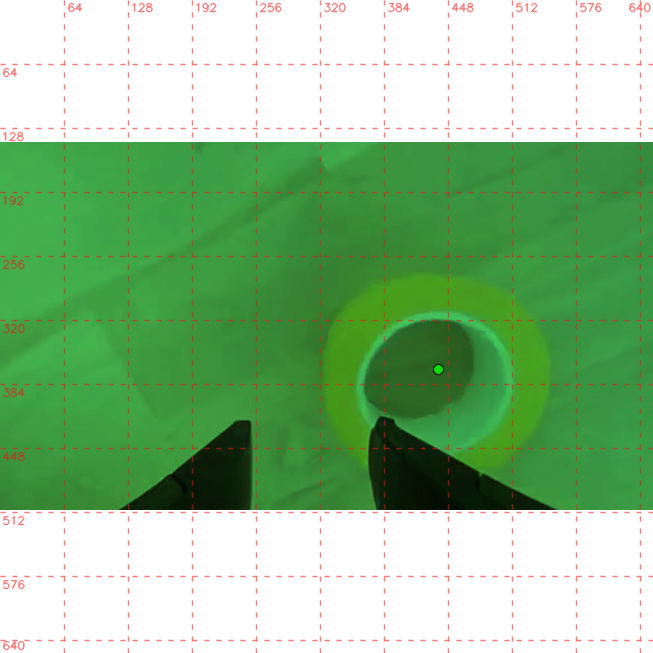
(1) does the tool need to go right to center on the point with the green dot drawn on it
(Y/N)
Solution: Y
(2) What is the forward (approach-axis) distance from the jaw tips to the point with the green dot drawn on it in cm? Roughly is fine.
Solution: 4
